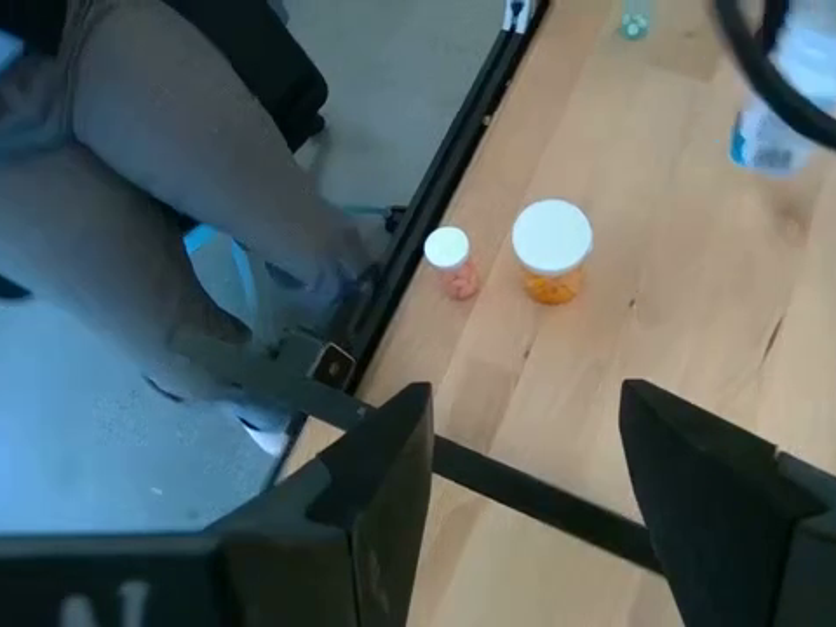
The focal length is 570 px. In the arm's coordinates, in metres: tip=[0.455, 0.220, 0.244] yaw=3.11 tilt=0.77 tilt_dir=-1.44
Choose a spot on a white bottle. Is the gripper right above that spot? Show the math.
White bottle: pixel (828, 32)
Going straight down, the gripper lands at: (564, 504)
Error right in the image ≈ 0.125 m
Error up in the image ≈ 0.180 m
Image right, in the arm's axes = (cos(yaw), sin(yaw)) = (cos(3.11), sin(3.11)) = (-1.000, 0.032)
Image up, in the arm's axes = (-sin(yaw), cos(yaw)) = (-0.032, -1.000)
Move = error right * image right + error up * image up = 0.125 * (-1.000, 0.032) + 0.180 * (-0.032, -1.000) = (-0.131, -0.176) m
Target = tip + move = (0.455, 0.220) + (-0.131, -0.176) = (0.324, 0.044) m
Length of the move = sqrt((-0.131)^2 + (-0.176)^2) = 0.219 m
Lined up (within 0.02 m)? 0.219 >= 0.02, so no
